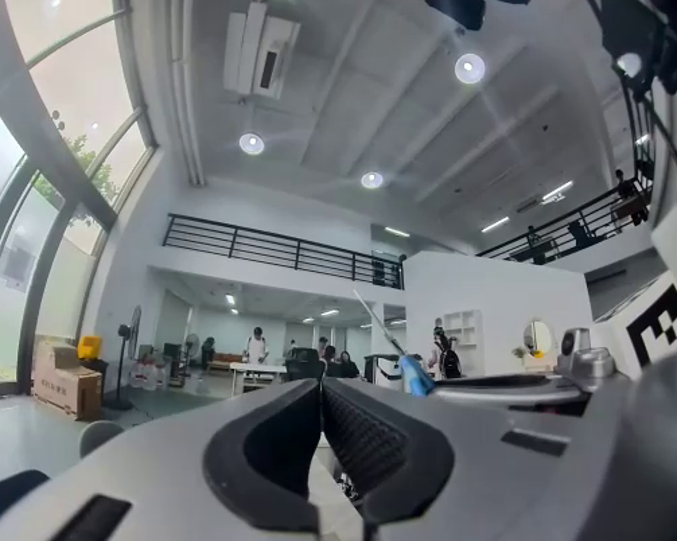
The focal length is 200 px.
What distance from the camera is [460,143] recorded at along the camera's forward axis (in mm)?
4201

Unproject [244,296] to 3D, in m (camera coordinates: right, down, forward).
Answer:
(-2.470, 0.696, 4.953)

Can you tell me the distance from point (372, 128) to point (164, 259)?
17.157 ft

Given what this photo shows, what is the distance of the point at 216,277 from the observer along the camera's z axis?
354.3cm

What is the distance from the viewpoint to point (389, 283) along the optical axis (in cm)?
537.9

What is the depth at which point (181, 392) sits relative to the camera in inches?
110.81

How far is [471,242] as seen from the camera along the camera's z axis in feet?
23.639

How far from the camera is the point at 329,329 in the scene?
245.82 inches

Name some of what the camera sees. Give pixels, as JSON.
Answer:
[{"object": "scissors", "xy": [413, 368]}]

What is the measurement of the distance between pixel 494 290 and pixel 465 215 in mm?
4357

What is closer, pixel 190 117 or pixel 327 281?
pixel 190 117

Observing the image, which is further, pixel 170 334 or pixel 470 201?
pixel 470 201

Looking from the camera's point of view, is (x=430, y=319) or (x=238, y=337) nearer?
(x=430, y=319)

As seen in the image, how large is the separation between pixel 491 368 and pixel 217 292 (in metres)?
6.134

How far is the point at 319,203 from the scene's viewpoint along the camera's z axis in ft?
17.032

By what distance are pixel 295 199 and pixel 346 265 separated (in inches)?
83.63

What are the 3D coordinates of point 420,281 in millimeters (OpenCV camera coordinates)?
(1962, 268, 4733)

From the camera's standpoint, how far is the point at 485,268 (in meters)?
3.416
